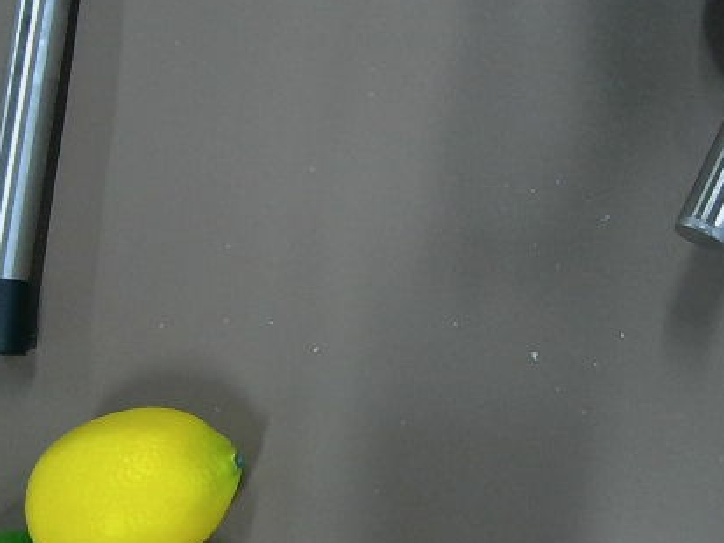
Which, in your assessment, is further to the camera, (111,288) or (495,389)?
(111,288)

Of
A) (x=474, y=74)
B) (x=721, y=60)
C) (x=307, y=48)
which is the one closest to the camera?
(x=721, y=60)

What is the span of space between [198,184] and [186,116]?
35 mm

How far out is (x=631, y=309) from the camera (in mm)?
329

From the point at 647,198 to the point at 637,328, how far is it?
5.5 centimetres

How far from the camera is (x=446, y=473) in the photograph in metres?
0.345

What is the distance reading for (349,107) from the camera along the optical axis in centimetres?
37.4

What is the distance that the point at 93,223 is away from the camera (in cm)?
40.6

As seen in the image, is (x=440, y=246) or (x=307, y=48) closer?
(x=440, y=246)

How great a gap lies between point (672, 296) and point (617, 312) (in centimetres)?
2.3

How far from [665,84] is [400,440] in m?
0.190

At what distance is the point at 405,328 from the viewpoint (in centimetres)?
35.6

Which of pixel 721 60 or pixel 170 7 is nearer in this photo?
pixel 721 60

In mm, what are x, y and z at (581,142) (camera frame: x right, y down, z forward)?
(94, -56, 342)

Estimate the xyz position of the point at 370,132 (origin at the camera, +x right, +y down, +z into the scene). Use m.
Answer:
(0.004, -0.064, 0.370)

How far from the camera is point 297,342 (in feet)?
1.215

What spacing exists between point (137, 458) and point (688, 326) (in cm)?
22.6

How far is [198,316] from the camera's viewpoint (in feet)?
1.265

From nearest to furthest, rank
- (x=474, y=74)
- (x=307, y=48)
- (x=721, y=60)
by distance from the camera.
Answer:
(x=721, y=60)
(x=474, y=74)
(x=307, y=48)

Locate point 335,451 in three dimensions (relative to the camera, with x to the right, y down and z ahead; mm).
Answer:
(-11, 79, 360)

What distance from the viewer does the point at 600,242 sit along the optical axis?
336 mm

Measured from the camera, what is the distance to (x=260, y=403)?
0.373 metres

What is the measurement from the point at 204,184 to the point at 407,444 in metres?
0.154
